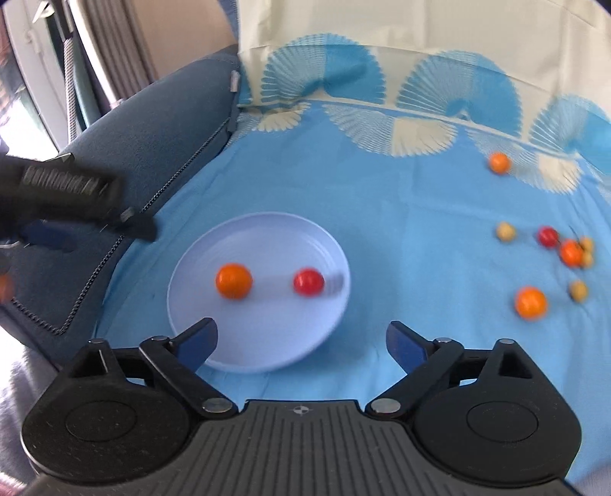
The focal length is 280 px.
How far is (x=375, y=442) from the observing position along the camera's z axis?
46mm

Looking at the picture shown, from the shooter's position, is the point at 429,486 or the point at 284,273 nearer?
the point at 429,486

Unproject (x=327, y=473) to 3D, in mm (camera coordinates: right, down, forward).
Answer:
(4, 37, 38)

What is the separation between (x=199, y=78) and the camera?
0.466 metres

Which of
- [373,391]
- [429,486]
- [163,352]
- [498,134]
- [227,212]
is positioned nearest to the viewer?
[429,486]

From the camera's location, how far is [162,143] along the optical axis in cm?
39.1

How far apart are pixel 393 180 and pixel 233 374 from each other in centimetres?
33.4

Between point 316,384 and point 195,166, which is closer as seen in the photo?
point 316,384

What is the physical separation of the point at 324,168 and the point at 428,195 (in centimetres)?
16.2

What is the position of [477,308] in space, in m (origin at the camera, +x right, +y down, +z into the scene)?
(0.185, 0.056, 0.261)

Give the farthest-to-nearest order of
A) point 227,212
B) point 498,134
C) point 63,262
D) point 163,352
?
point 498,134
point 227,212
point 63,262
point 163,352

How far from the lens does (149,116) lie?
14.80 inches

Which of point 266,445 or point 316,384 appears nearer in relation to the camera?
point 266,445

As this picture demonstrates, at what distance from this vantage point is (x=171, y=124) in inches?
15.82

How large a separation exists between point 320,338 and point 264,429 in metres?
0.198

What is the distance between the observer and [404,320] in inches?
10.54

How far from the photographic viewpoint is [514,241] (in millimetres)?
303

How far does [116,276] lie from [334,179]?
0.346 meters

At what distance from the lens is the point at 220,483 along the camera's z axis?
0.114 ft

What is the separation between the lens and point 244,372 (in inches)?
9.14

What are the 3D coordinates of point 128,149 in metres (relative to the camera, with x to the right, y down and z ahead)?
(-0.253, -0.154, 0.338)

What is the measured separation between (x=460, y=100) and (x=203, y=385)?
0.611 m

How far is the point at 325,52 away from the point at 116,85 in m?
0.638
